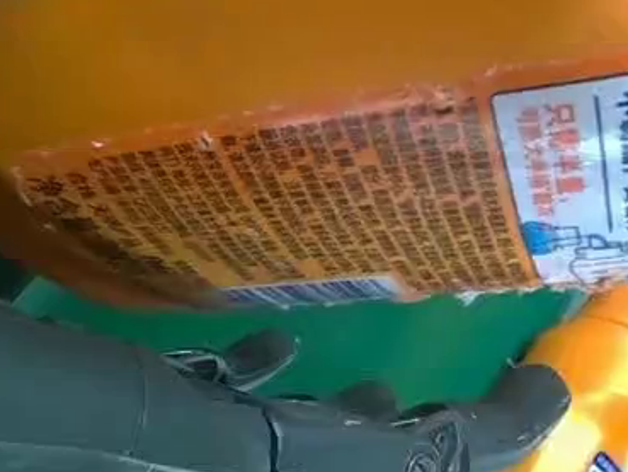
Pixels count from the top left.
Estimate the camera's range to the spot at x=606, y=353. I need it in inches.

roughly 12.0 inches

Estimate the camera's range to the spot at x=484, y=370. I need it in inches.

roughly 13.0 inches

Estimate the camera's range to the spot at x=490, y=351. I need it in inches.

roughly 13.0 inches

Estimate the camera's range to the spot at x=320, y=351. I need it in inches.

roughly 10.0 inches

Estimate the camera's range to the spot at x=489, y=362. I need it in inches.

roughly 13.0 inches

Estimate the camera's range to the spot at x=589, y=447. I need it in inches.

roughly 11.3 inches

